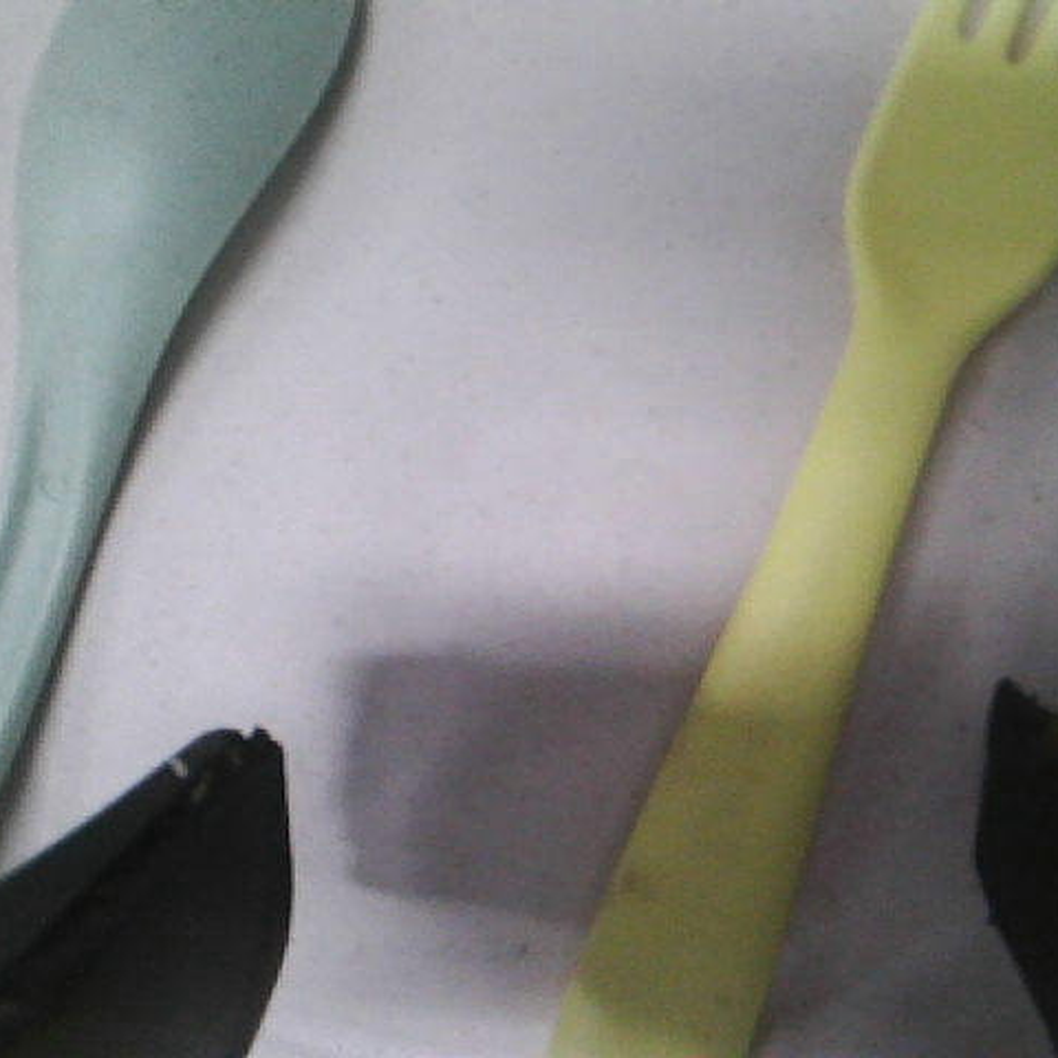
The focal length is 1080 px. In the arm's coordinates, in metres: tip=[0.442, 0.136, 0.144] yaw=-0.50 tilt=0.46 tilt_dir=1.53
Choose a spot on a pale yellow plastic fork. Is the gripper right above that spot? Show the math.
Pale yellow plastic fork: at (988, 137)
Going straight down, the gripper lands at: (656, 777)
Error right in the picture ~ 0.039 m
Error up in the picture ~ 0.073 m
Picture right, in the arm's axes = (cos(yaw), sin(yaw)) = (cos(-0.50), sin(-0.50)) = (0.878, -0.479)
Picture up, in the arm's axes = (-sin(yaw), cos(yaw)) = (0.479, 0.878)
Move = error right * picture right + error up * picture up = 0.039 * (0.878, -0.479) + 0.073 * (0.479, 0.878) = (0.069, 0.045) m
New position = tip + move = (0.442, 0.136) + (0.069, 0.045) = (0.511, 0.181) m
Distance to move = sqrt(0.069**2 + 0.045**2) = 0.082 m
Lined up (within 0.02 m)? 0.082 >= 0.02, so no
